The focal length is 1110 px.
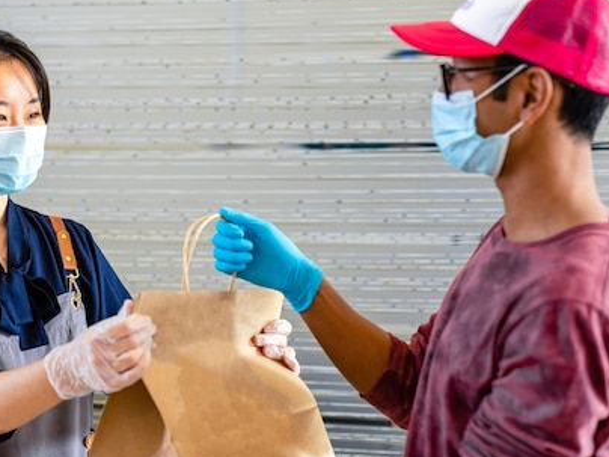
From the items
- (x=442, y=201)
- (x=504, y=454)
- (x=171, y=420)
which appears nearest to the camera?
(x=504, y=454)

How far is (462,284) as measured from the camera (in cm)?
149

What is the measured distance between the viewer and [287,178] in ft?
11.2

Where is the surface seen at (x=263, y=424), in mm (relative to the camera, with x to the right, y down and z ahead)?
(-60, 286, 1620)

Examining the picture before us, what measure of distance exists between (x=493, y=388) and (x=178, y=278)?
7.35 feet

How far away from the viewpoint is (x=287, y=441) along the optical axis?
1.64 meters

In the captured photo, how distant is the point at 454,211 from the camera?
3322mm

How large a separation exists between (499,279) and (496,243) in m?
0.08

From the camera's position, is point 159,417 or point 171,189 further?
point 171,189

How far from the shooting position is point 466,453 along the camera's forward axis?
134 centimetres

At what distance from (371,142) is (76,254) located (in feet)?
4.96

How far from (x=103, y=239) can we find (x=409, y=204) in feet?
3.20

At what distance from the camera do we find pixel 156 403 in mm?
1537

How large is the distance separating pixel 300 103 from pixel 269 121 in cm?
11

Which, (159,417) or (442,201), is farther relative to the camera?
(442,201)

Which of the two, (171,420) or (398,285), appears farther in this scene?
(398,285)

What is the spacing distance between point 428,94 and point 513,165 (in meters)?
1.94

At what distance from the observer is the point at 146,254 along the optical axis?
350 centimetres

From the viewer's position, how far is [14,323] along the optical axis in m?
1.83

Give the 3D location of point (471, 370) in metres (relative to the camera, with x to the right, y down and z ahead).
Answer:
(0.21, 0.17, 1.38)

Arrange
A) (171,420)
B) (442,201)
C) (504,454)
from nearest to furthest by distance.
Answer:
1. (504,454)
2. (171,420)
3. (442,201)

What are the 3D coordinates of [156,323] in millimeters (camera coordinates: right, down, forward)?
(-211, 135, 1568)

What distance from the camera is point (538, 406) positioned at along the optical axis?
127 centimetres
